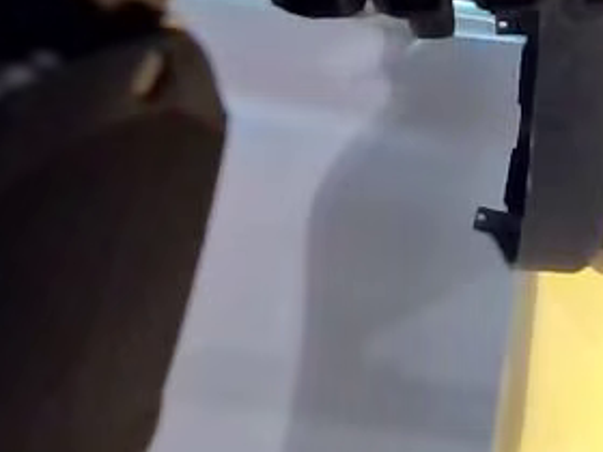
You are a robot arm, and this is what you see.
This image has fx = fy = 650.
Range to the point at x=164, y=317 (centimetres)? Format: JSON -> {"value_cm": 7.5}
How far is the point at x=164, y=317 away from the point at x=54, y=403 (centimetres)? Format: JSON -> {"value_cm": 1.5}
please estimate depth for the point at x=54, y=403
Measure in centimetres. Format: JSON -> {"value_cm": 6.3}
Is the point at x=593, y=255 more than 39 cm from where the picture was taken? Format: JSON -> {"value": false}
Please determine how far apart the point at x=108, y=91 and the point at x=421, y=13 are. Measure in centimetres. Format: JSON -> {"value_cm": 5.8}
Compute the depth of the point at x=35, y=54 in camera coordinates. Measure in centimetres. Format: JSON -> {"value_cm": 5.2}
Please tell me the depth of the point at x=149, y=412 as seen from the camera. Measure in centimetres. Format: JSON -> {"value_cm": 8.1}
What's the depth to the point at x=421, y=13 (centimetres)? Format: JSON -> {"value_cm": 9.8}
